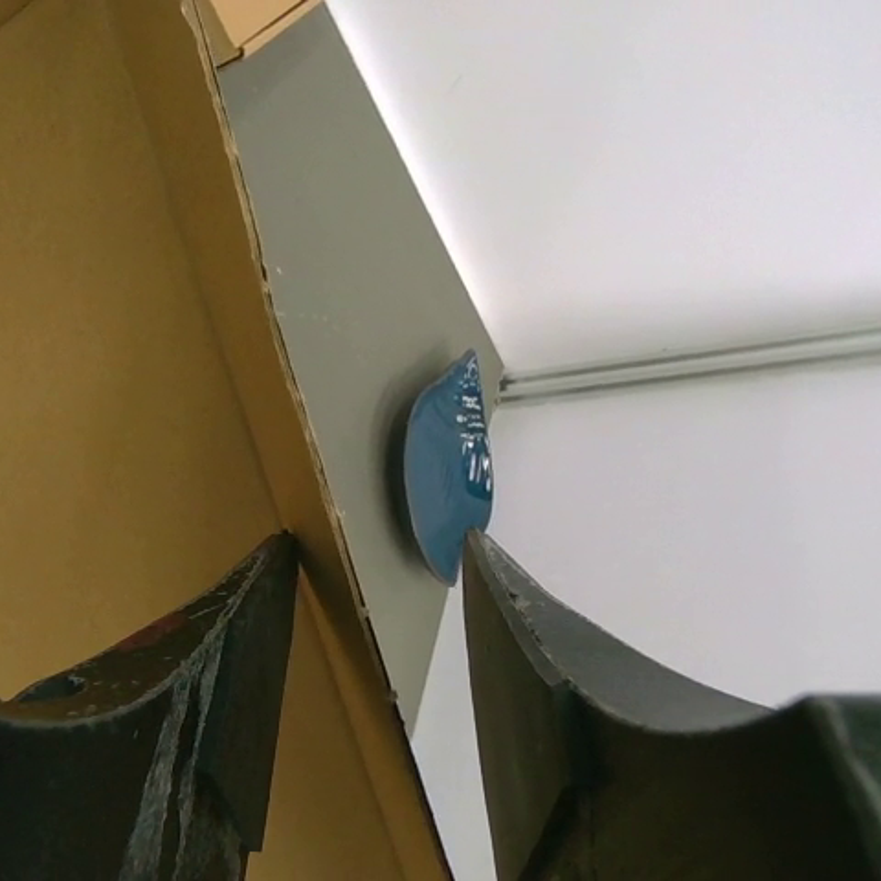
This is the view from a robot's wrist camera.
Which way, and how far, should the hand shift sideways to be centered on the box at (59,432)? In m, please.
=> left by 0.080
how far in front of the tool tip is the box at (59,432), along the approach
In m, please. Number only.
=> 0.038
